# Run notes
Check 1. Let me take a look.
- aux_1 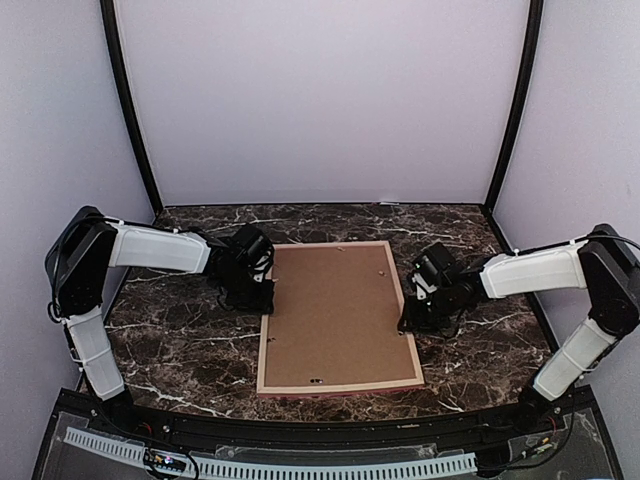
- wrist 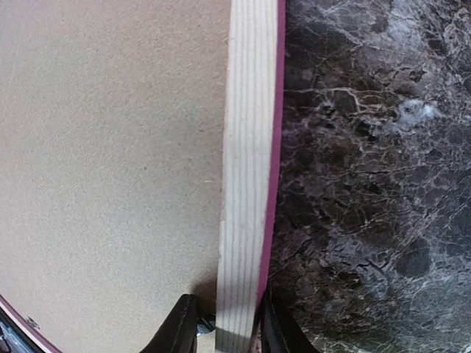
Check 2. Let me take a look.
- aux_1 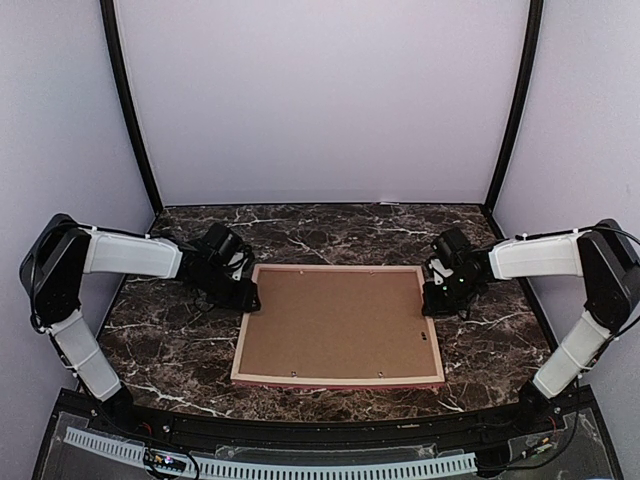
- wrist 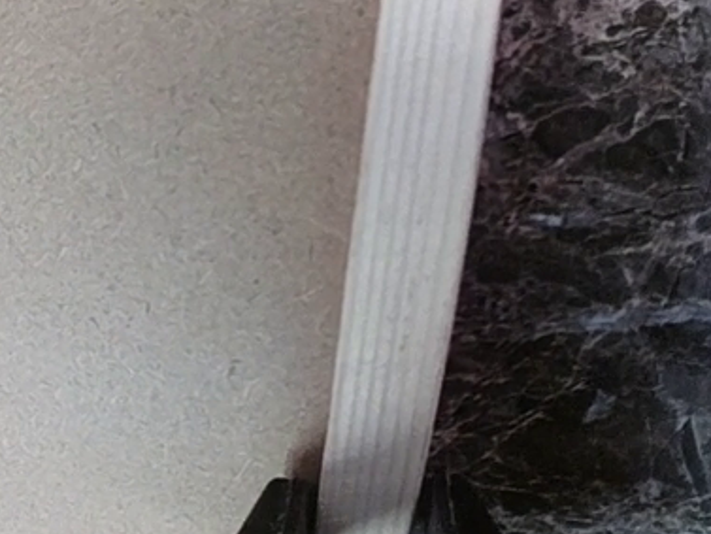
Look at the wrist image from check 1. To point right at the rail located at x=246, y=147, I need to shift 0 centimetres right and 6 centimetres up.
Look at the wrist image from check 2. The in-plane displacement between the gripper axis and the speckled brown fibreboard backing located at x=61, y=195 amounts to 5 centimetres left and 4 centimetres up.
